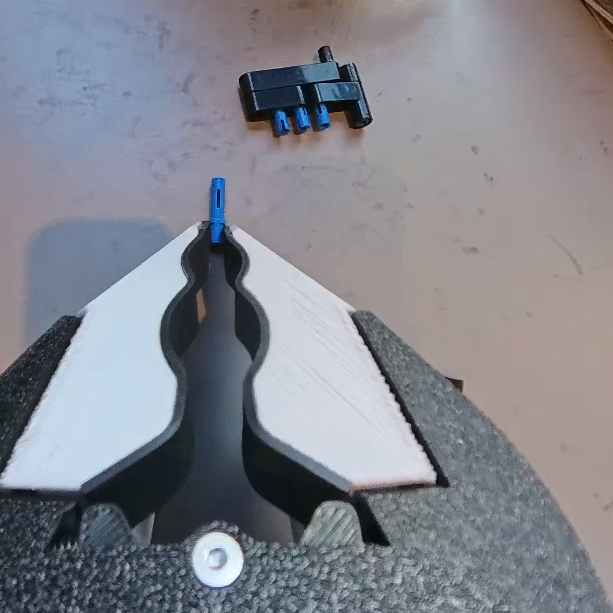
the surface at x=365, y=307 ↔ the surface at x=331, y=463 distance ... 0.098 m.
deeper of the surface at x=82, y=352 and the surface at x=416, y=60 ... The surface at x=416, y=60.
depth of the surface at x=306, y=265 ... 0.160 m.
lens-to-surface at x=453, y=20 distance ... 0.200 m.
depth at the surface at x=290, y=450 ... 0.071 m.
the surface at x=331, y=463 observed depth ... 0.070 m.
